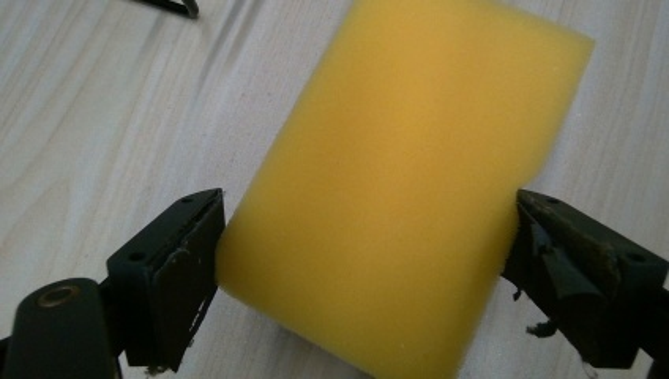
The camera is separated from the point at (589, 32) by 14 cm.
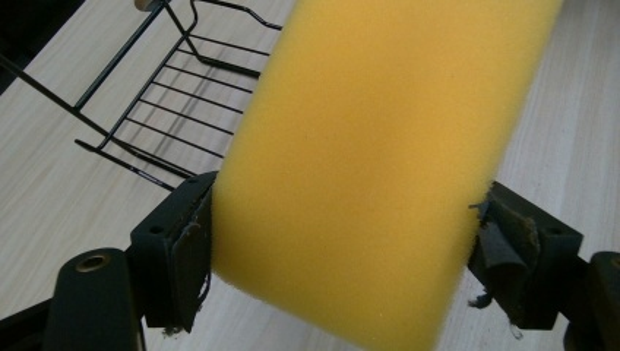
The camera is separated from the sponge at (373, 167) by 8 cm.
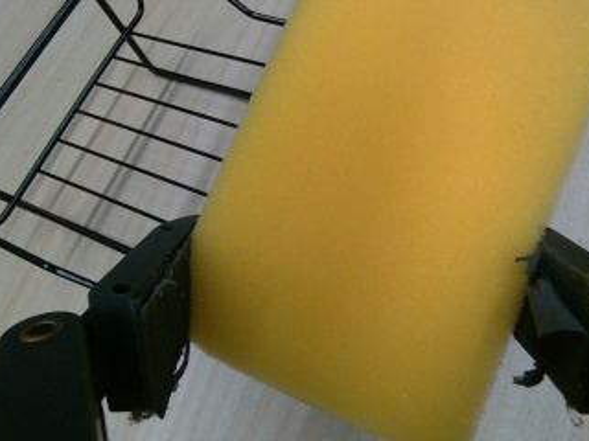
The camera is separated from the point at (569, 39) by 8 cm.
